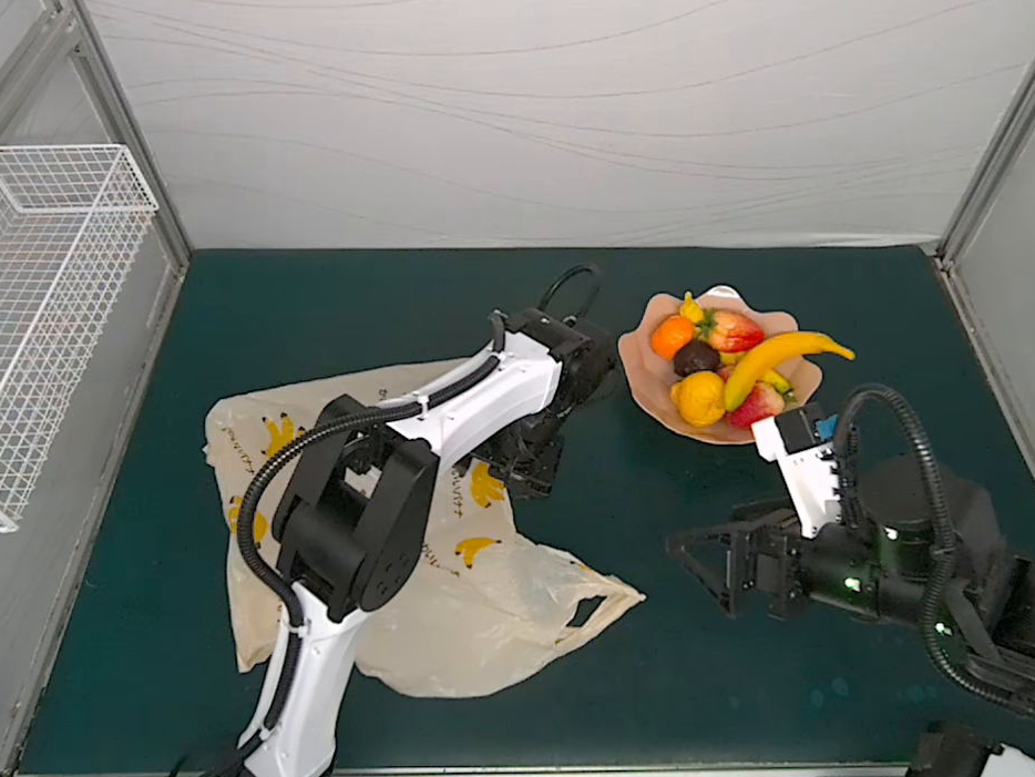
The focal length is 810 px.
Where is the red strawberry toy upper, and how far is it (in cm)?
(731, 331), 104.1 cm
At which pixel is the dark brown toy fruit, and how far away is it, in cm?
(698, 356), 105.5 cm
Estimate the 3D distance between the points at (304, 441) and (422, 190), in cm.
73.7
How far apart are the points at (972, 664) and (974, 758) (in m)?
0.254
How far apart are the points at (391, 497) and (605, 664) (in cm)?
42.6
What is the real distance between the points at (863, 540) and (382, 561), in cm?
33.5
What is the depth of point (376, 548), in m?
0.538
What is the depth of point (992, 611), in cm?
49.7
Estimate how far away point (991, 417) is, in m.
1.070
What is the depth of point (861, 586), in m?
0.555
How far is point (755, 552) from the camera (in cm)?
58.0
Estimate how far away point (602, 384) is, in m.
0.847
